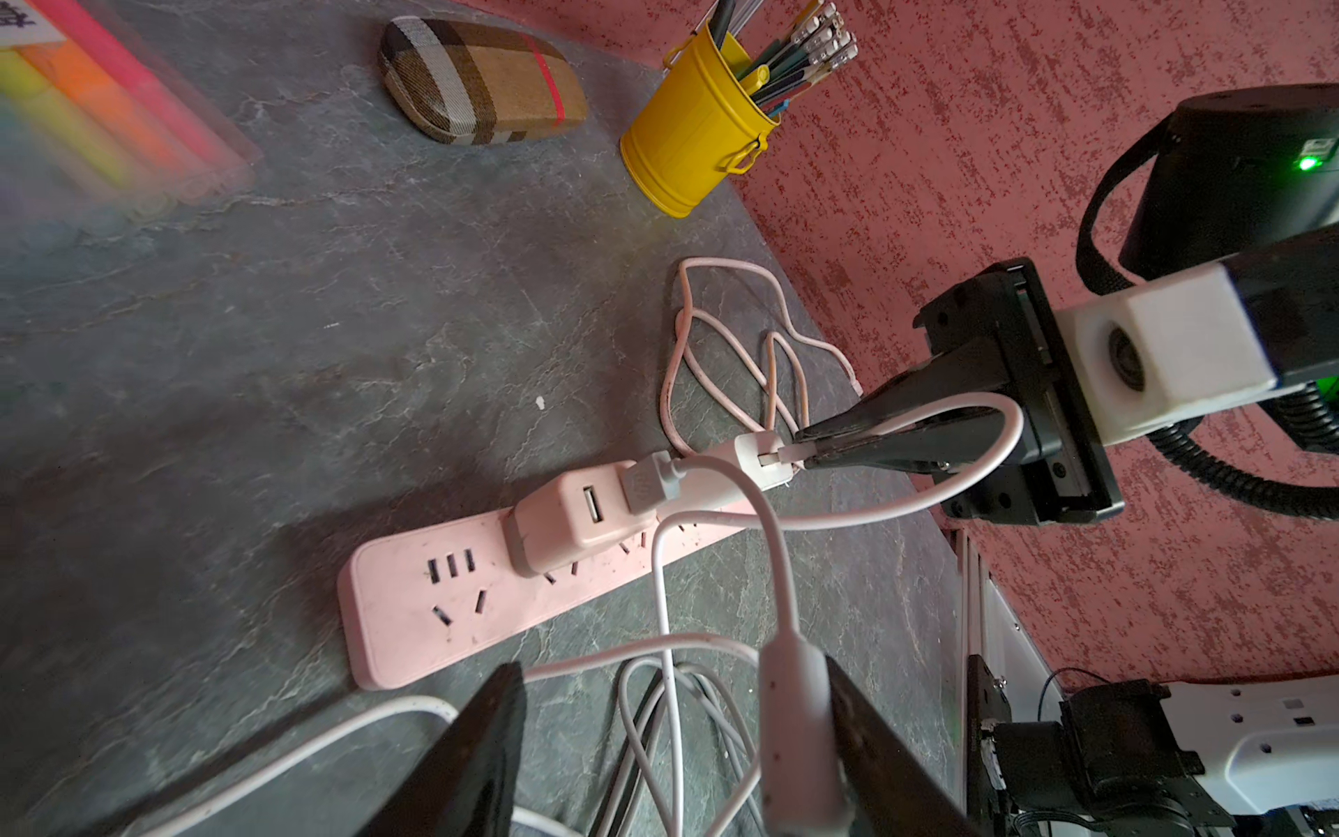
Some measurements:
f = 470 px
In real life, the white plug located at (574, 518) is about 49 mm long.
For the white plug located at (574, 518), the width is 27 mm.
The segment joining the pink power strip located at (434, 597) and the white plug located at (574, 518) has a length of 55 mm.
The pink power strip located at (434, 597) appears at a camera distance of 160 mm.
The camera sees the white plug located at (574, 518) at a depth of 156 mm.
